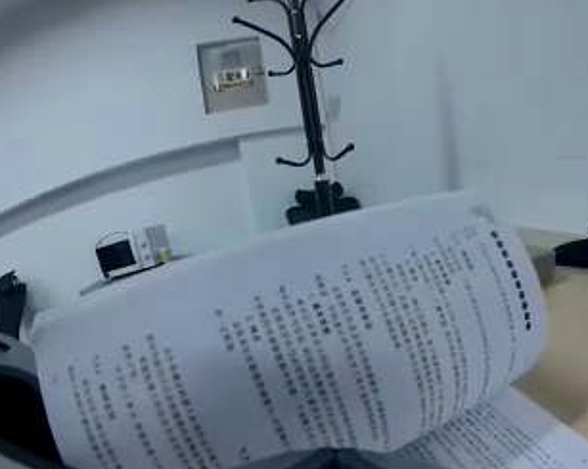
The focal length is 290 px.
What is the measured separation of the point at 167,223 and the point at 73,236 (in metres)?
0.78

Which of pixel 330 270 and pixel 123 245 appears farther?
pixel 123 245

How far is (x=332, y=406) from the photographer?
0.10 metres

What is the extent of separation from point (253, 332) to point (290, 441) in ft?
0.16

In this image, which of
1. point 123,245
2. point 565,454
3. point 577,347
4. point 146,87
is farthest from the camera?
point 146,87

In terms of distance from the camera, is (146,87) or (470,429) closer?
(470,429)

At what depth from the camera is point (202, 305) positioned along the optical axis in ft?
0.38

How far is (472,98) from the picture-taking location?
91.6 cm

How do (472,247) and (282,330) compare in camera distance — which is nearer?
(282,330)

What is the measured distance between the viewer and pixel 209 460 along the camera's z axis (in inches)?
3.63

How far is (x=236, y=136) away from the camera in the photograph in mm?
2194

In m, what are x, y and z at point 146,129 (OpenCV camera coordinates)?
(-1.070, -0.795, 2.082)

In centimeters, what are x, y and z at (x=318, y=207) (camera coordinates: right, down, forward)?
(8.0, -8.9, 96.4)

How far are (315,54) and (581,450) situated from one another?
2688 millimetres

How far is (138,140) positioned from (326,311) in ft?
7.82

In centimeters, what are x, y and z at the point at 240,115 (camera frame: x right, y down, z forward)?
(-40.1, -88.2, 218.5)

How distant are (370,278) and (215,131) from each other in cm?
226.5

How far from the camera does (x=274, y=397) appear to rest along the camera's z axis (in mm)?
103

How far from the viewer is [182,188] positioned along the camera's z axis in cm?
221.9

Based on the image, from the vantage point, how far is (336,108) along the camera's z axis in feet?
7.06

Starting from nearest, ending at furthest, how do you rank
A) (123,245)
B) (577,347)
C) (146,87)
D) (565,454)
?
(565,454)
(577,347)
(123,245)
(146,87)

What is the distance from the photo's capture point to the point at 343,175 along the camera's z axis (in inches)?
88.99

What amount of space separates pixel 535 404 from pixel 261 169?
2237 millimetres
